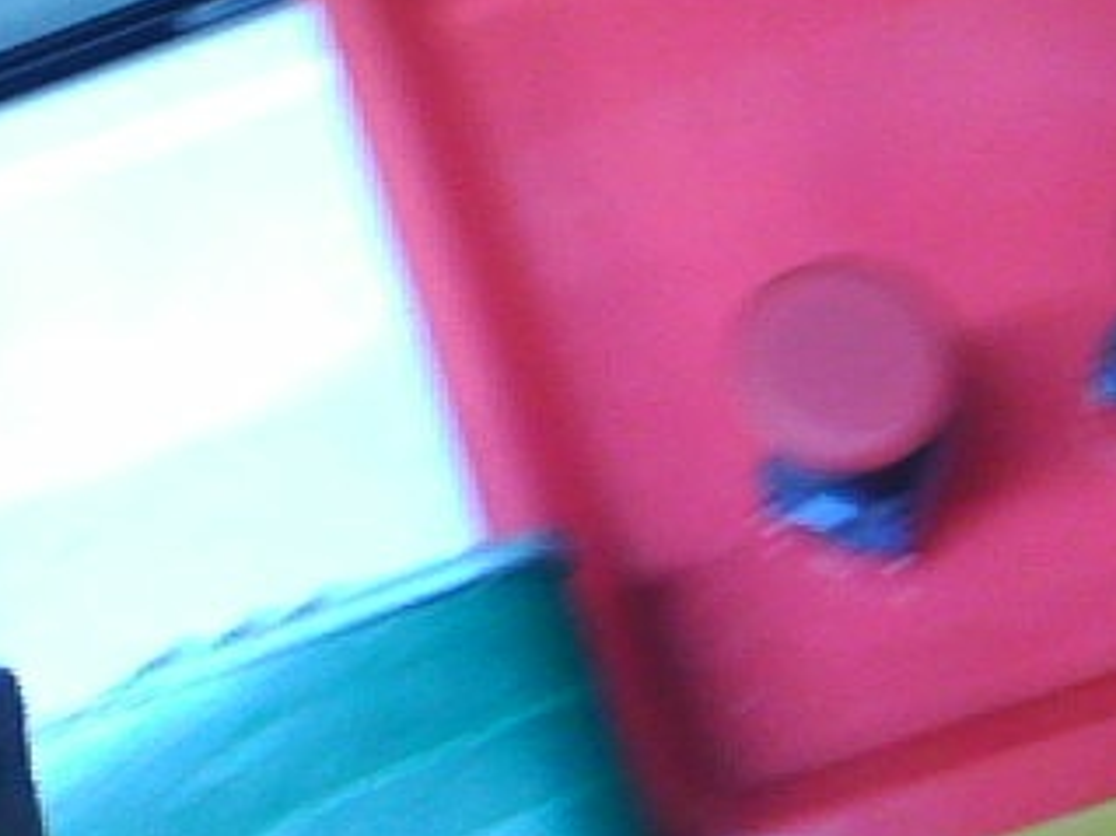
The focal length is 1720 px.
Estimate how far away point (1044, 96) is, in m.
0.375
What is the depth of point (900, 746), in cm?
33.2
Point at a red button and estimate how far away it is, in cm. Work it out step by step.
Position in the image: (848, 376)
Edge pixels: (736, 365), (953, 365)
Size in the image = 953 − 736 = 217 px
True size ≈ 3.5 cm
Distance = focal length × true size ÷ size in the image = 1720 × 3.5 ÷ 217 = 27.7 cm
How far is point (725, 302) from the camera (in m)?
0.372
